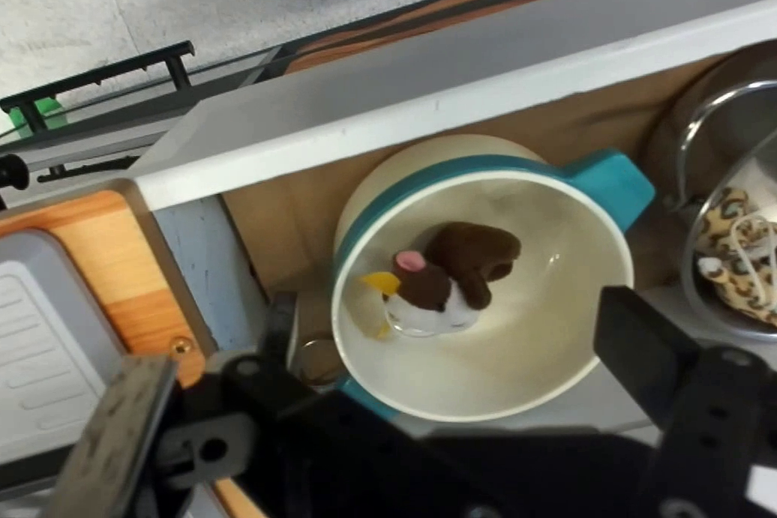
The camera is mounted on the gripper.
If the leopard-spotted toy at 742,239 is handed over to where the teal handle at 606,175 sits, which way does it travel in the image, right or left? -> left
Would turning the camera right swing it toward or away from the teal handle? -> toward
Tearing strips off a print of this image starting at its bottom, which of the teal handle or the brown plush toy at 436,291 is torn away first? -> the brown plush toy
Which way would a fan aimed from the leopard-spotted toy at 742,239 at the brown plush toy at 436,291 push the air, right or left as seen by the camera? -> left
Which one is the better candidate to cover up the other by being placed over it, the brown plush toy at 436,291 or the teal handle? -> the brown plush toy
Would a sleeve tailored to the teal handle be too loose on the brown plush toy at 436,291? -> no
